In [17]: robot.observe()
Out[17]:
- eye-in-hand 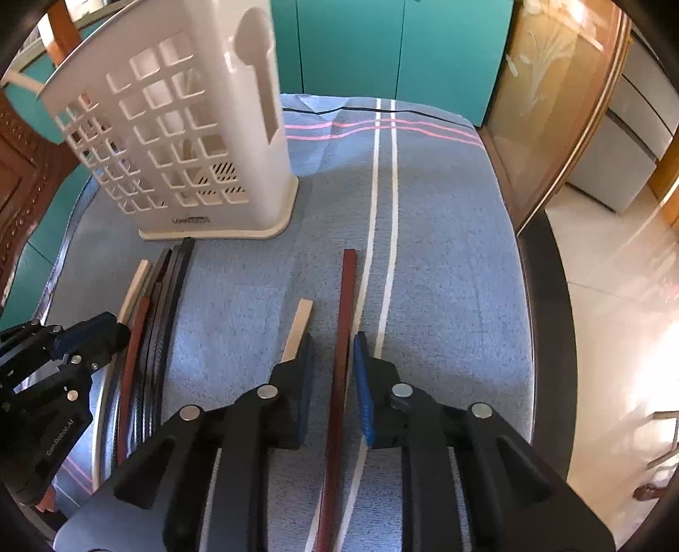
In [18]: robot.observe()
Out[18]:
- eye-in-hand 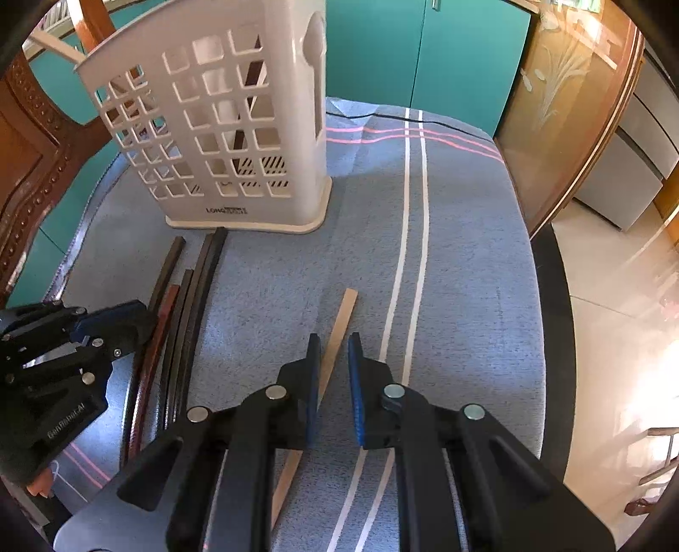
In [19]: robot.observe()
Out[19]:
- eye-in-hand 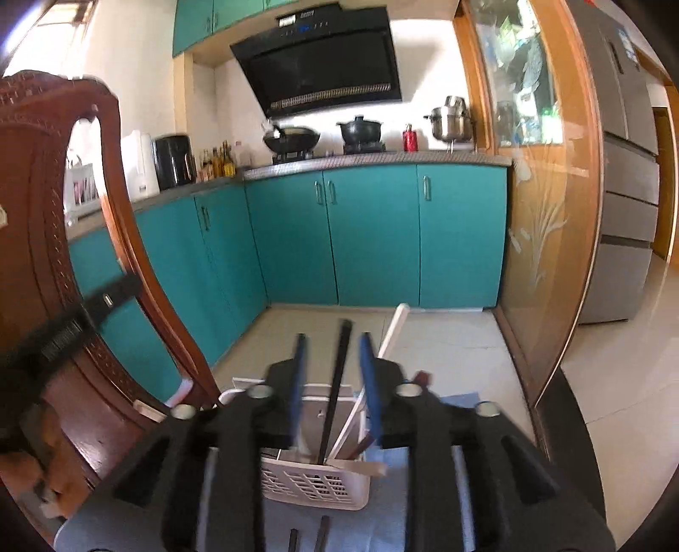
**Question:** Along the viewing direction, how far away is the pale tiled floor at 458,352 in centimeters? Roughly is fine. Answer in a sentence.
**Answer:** I'd estimate 102 cm.

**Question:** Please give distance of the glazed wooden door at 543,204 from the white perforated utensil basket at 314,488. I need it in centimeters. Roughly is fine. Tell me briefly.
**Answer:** Roughly 101 cm in a straight line.

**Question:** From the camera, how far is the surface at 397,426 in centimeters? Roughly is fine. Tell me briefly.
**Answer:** About 7 cm from the camera.

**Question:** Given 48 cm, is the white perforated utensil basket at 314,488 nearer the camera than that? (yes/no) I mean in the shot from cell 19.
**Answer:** Yes.

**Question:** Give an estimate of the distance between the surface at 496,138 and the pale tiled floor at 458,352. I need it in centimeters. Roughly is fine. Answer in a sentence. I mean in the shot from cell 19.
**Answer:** I get 111 cm.

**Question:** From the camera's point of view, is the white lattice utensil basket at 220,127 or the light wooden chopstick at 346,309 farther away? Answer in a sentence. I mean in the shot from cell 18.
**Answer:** The light wooden chopstick is further away.

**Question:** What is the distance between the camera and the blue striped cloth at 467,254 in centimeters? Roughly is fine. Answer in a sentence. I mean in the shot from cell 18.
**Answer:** I'd say 15 cm.

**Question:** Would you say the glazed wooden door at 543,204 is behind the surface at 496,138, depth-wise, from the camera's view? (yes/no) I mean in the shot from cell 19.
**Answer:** No.

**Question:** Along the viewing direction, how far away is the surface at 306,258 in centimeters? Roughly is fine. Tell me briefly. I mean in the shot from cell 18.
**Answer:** Approximately 16 cm.

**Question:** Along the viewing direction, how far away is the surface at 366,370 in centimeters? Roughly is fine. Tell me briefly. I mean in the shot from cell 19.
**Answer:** About 10 cm.

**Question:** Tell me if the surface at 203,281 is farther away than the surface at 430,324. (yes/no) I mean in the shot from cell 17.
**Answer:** Yes.

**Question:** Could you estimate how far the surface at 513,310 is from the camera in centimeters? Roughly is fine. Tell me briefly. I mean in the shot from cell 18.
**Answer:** 13 cm.

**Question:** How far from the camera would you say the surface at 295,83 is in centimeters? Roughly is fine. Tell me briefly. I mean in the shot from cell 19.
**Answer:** Estimated at 125 cm.

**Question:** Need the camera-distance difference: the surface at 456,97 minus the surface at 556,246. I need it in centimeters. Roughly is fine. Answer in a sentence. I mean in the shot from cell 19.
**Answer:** The surface at 456,97 is 49 cm farther back.

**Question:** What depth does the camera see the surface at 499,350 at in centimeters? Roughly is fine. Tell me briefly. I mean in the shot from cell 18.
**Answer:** 12 cm, roughly.

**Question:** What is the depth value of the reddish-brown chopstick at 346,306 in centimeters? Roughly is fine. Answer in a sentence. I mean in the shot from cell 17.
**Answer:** The reddish-brown chopstick at 346,306 sits about 13 cm away.

